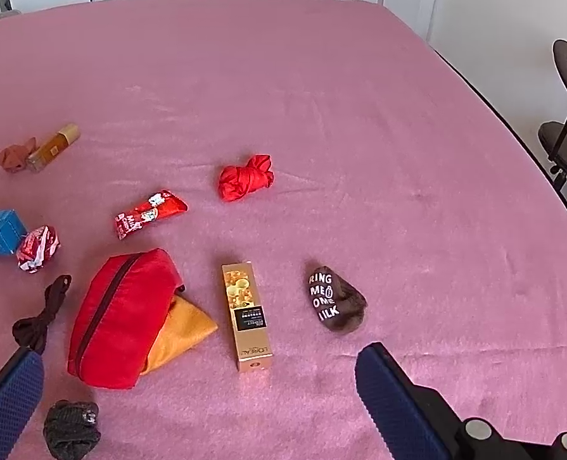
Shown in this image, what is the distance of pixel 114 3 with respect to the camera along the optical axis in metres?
1.312

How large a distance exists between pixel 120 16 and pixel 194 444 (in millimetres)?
1398

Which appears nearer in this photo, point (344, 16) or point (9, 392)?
point (9, 392)

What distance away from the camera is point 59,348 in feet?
1.288

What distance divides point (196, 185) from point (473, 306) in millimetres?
457

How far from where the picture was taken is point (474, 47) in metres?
2.180

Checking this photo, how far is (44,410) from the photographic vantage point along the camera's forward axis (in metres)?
0.338

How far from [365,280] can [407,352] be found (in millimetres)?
114

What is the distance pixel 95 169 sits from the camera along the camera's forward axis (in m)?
0.607

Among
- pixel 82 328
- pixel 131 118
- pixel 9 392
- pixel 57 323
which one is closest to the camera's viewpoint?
pixel 9 392

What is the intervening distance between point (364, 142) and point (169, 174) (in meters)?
0.372

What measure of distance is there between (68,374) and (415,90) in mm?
974

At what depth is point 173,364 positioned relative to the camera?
1.320 feet

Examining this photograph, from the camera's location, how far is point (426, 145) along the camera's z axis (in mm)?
753

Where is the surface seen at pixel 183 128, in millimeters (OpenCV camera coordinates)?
(-184, -195, 703)

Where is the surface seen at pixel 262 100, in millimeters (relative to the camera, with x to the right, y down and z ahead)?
(-37, -275, 796)

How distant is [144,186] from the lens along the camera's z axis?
23.13 inches

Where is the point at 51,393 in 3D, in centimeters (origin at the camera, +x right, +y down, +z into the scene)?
(-25.3, 18.8, 35.3)

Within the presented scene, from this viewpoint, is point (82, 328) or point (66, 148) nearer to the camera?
point (82, 328)

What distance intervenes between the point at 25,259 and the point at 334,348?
16.64 inches

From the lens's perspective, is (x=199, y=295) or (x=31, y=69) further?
(x=31, y=69)

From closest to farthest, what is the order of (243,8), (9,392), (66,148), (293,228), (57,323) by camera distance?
(9,392) → (57,323) → (293,228) → (66,148) → (243,8)

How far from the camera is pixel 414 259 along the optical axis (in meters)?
0.547
